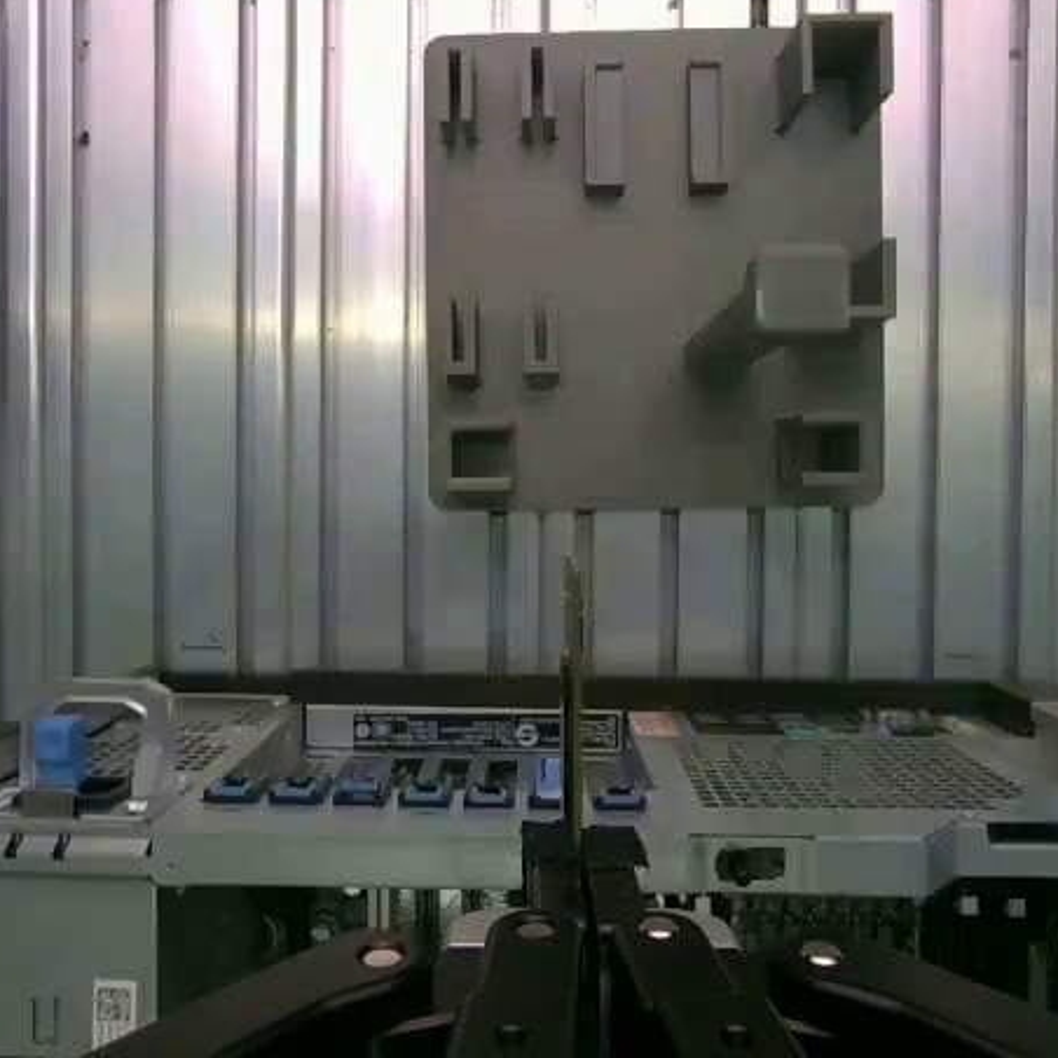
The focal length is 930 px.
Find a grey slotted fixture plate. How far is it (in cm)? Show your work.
Location: (640, 190)
Edge pixels: (656, 34), (664, 507)
Size in the image = √((664 − 656)² + (507 − 34)²) = 473 px
Actual size ≈ 21.5 cm
Distance from the camera = focal length × actual size / size in the image = 930 × 21.5 / 473 = 42.3 cm
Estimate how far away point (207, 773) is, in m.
0.32
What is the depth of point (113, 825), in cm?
27.0
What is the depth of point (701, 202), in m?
0.42
